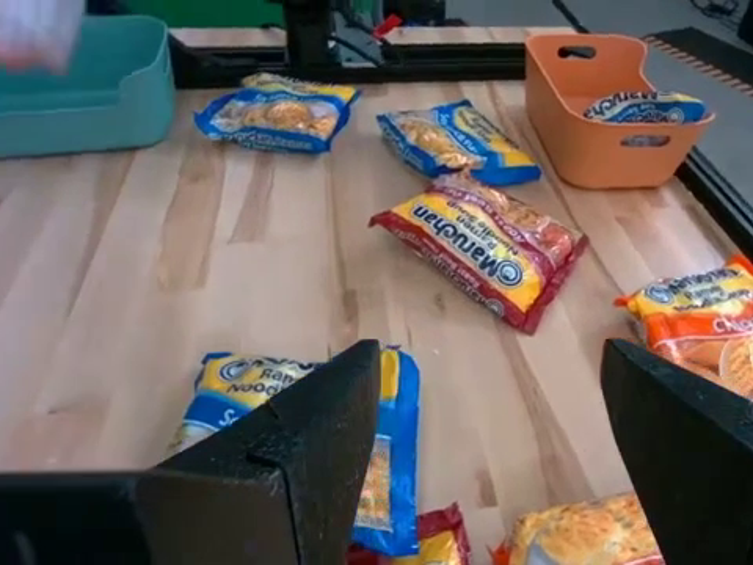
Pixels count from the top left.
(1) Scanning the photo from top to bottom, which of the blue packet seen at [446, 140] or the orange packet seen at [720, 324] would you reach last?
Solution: the orange packet
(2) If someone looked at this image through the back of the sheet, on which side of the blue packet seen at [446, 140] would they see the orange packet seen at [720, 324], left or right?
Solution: left
